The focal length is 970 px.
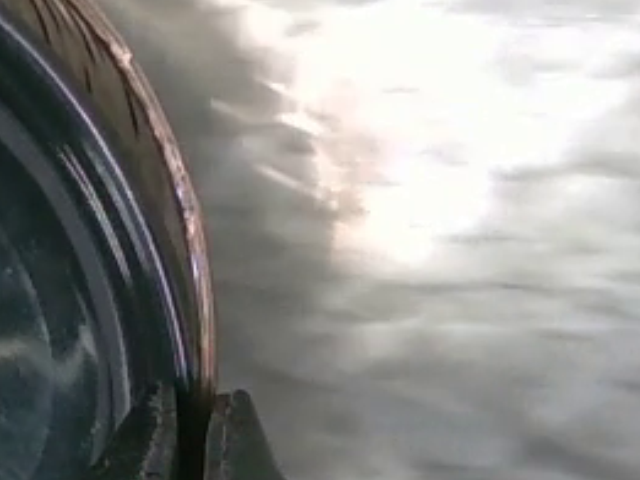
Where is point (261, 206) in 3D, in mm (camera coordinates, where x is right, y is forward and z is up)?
(-10, 162, 5)

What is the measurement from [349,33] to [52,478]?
3.56 inches

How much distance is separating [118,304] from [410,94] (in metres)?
0.055

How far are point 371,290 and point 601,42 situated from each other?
0.167ft

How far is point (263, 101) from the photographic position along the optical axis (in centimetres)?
15.7

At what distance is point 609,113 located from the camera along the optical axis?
5.52 inches

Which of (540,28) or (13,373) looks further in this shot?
(13,373)

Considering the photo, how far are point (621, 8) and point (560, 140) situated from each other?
0.020 metres

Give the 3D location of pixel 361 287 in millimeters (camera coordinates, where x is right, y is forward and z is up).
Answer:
(7, 159, -8)

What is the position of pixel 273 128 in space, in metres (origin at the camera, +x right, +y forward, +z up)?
(-0.008, 0.158, 0.018)

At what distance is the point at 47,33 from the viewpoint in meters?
0.144

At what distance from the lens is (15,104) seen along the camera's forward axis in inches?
5.69

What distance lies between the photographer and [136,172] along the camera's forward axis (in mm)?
139

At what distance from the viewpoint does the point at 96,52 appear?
147 mm

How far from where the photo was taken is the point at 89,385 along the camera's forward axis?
15.6 cm

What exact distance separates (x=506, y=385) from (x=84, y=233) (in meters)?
0.070

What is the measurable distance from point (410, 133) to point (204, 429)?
2.19 inches

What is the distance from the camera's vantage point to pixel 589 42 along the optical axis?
139mm

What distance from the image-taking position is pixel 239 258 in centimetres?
16.5

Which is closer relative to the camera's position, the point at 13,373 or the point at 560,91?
the point at 560,91
